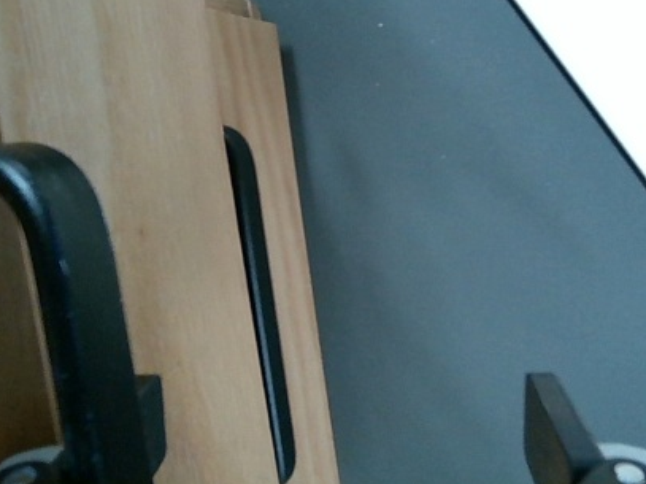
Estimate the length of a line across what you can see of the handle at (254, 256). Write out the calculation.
Actual span ≈ 15.7 cm
Opposite edges: (236, 130), (288, 476)
Span in pixels = √((288 − 236)² + (476 − 130)²) = 350 px
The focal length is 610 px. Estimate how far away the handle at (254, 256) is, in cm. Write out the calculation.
Distance from the camera = focal length × actual span ÷ span in pixels = 610 × 15.7 ÷ 350 = 27.4 cm
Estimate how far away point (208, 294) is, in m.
0.217
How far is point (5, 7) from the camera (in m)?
0.147
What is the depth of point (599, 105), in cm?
32.5
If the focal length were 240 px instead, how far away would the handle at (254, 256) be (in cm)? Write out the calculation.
Distance from the camera = focal length × actual span ÷ span in pixels = 240 × 15.7 ÷ 350 = 10.8 cm
